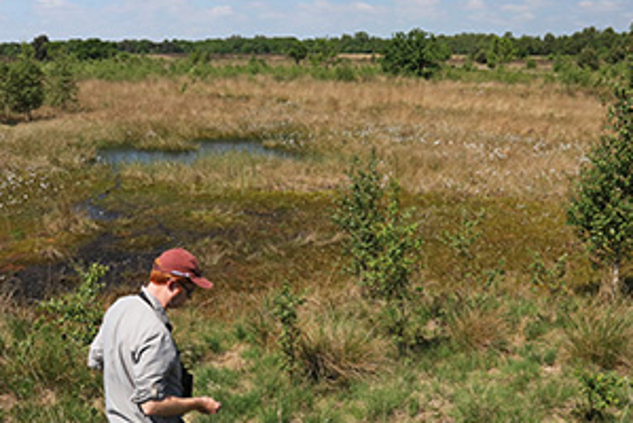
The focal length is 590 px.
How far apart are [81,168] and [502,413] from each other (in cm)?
1755

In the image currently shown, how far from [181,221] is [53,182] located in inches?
231

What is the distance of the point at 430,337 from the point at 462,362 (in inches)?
31.7

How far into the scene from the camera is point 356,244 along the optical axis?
26.6 feet

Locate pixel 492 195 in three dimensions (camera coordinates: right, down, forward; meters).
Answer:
(4.66, -0.41, 15.65)

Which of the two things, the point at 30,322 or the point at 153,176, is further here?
the point at 153,176

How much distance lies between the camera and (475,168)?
59.9ft

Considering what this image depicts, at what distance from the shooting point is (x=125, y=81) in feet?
151

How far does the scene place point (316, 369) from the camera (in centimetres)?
671

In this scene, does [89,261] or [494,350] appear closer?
[494,350]

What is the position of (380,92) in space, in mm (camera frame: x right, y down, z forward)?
(3893, -7316, 36364)

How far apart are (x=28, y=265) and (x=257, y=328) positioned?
6141 mm

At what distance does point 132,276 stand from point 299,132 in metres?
16.8

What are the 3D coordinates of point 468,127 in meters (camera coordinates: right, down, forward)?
(6.69, -3.65, 25.98)

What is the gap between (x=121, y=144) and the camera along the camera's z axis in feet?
81.7

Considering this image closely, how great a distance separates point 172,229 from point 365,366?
318 inches

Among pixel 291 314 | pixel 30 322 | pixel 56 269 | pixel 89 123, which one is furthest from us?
pixel 89 123

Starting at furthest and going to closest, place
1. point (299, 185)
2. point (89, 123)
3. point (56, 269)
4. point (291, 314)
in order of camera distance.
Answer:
1. point (89, 123)
2. point (299, 185)
3. point (56, 269)
4. point (291, 314)

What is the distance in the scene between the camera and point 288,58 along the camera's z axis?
79.4m

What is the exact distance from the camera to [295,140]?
24784 millimetres

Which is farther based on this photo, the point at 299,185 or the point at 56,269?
the point at 299,185

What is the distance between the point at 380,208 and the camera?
9273 mm

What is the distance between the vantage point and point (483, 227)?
12971 millimetres
